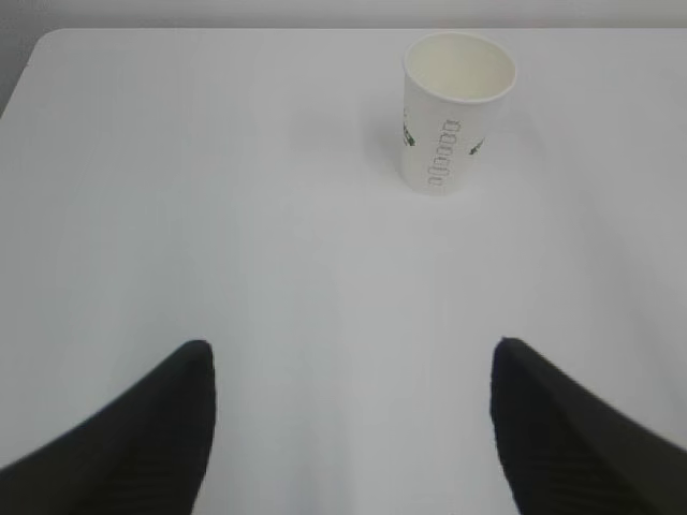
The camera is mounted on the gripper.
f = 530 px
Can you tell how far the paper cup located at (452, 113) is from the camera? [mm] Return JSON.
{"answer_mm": 388}
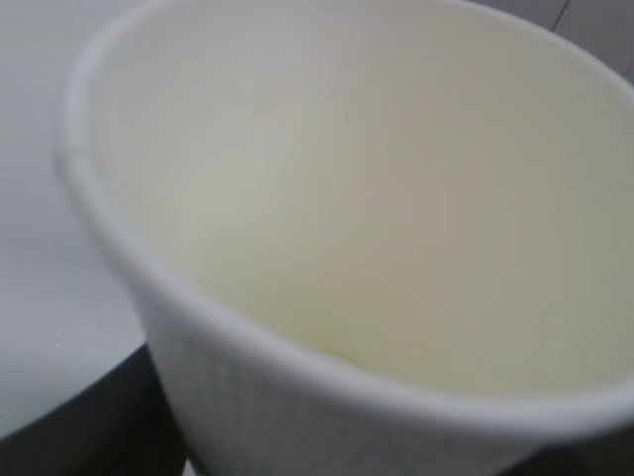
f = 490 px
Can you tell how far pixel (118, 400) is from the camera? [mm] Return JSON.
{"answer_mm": 74}
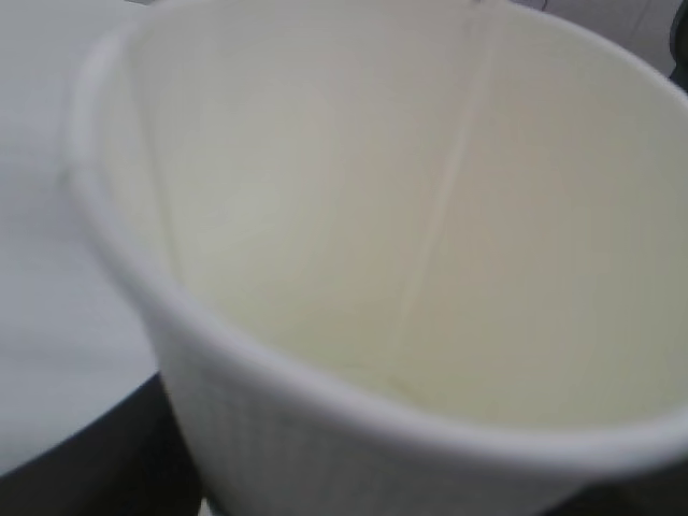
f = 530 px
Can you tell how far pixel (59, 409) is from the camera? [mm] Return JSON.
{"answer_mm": 214}
